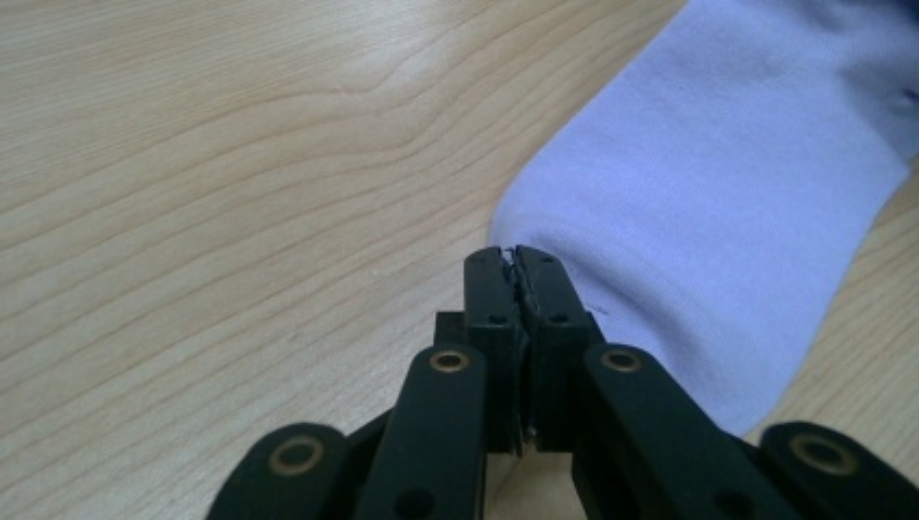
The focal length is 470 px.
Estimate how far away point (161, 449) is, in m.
0.094
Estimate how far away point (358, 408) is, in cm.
10.1
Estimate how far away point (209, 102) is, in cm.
13.8
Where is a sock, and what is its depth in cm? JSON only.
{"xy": [707, 189], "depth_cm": 11.4}
